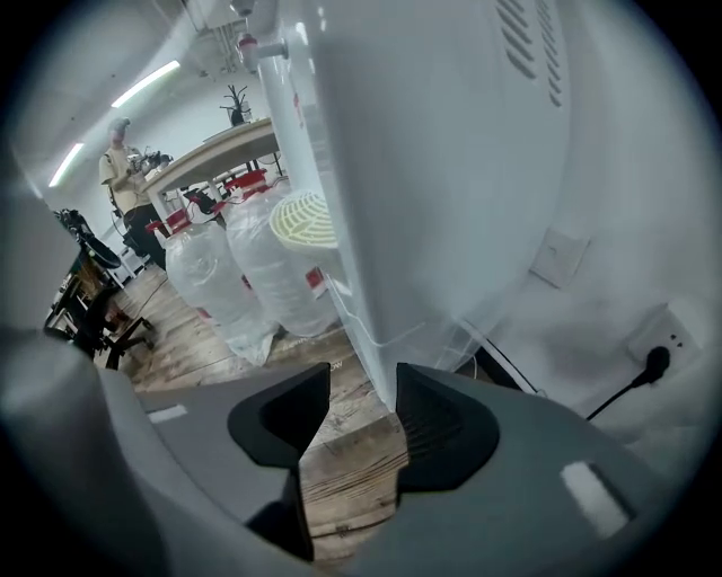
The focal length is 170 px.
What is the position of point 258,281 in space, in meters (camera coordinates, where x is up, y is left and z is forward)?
(0.012, 0.270, 0.405)

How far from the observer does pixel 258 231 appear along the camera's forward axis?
1.081 ft

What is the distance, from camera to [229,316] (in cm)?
46.9

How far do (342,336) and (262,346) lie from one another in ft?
0.995

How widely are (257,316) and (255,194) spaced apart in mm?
402

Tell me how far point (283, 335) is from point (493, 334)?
26.05 inches

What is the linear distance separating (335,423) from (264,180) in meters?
0.632

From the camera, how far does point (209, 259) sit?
1.216 feet

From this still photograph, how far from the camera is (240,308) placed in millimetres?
484

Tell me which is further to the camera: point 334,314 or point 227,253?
point 334,314

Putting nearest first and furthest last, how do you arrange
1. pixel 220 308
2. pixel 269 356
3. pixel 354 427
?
1. pixel 354 427
2. pixel 220 308
3. pixel 269 356

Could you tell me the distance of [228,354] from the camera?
0.558 meters

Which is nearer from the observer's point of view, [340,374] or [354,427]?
[354,427]

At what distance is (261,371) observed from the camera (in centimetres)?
49.7

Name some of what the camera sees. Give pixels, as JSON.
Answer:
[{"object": "plug", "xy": [654, 361]}]

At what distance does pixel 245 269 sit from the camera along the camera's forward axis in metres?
0.385

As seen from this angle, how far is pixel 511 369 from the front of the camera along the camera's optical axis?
29.5 cm

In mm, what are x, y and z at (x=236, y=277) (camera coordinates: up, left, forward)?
(24, 380, 445)
